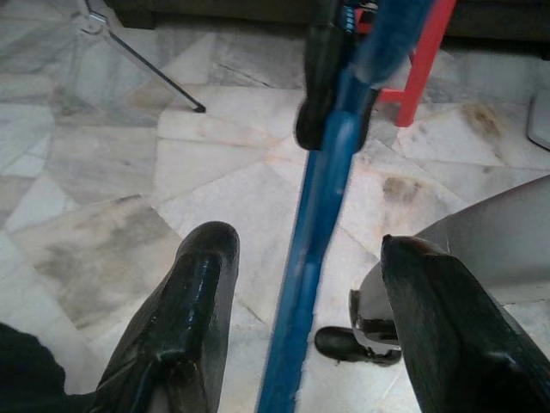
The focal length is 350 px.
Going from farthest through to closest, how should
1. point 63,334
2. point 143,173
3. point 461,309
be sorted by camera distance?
point 143,173
point 63,334
point 461,309

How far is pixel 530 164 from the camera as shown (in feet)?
3.384

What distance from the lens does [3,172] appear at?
97.4cm

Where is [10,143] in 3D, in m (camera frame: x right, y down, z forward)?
(-0.789, -0.184, 1.019)

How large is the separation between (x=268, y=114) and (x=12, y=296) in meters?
0.825

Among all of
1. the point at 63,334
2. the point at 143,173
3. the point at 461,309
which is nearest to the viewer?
the point at 461,309

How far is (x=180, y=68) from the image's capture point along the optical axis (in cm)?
117.5

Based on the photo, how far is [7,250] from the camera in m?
0.872

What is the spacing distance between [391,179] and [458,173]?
0.204 meters

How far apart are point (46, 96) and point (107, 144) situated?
0.302m

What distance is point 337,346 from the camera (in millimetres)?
744

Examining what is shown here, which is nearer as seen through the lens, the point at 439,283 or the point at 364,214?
the point at 439,283

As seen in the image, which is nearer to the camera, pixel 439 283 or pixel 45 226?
pixel 439 283

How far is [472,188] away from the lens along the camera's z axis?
3.238 ft

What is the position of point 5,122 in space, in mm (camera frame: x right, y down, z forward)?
(-830, -253, 1053)

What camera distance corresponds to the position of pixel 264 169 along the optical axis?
0.991 metres

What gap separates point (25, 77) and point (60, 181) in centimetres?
45.4

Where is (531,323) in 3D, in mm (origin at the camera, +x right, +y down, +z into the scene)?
(591, 273, 807)

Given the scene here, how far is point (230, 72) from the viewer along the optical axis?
45.96 inches

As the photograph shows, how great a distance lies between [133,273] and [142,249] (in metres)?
0.061

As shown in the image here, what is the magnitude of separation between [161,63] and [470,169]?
3.450 feet

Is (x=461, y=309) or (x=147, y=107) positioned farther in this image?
(x=147, y=107)

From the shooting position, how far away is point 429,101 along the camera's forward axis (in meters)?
1.135
